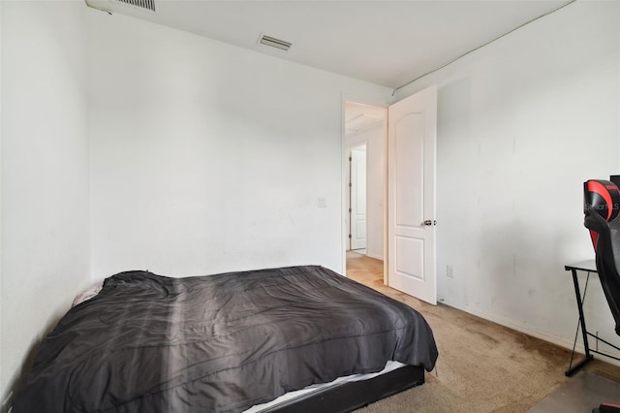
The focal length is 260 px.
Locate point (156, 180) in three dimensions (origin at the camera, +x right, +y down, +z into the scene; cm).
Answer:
(-136, -23, 226)

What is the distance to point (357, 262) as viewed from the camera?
16.5 ft

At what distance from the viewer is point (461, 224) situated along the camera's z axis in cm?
277

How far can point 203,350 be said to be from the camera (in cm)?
110

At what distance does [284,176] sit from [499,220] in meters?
2.18

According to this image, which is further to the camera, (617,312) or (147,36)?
(147,36)

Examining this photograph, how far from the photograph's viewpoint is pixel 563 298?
6.73 ft

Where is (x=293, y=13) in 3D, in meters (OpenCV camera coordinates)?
(-0.14, -1.59, 2.11)

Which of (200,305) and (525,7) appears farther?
(525,7)

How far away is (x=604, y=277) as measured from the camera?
1.22m

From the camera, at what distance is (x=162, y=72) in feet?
7.53

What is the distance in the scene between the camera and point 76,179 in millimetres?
1756

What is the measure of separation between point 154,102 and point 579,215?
3581 mm

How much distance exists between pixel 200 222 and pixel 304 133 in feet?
4.88

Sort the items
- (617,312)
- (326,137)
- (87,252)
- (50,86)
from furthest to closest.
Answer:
1. (326,137)
2. (87,252)
3. (50,86)
4. (617,312)

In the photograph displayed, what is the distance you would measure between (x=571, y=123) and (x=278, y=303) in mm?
2613

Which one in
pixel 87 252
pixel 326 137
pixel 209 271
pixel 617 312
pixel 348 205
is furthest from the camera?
pixel 348 205

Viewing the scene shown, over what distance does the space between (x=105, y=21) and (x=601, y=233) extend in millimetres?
3601

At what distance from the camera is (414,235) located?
3.08 m

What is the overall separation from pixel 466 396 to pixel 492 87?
263 centimetres

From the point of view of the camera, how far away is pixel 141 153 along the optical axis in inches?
87.0

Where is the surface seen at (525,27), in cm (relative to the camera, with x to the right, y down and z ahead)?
(189, -157, 225)
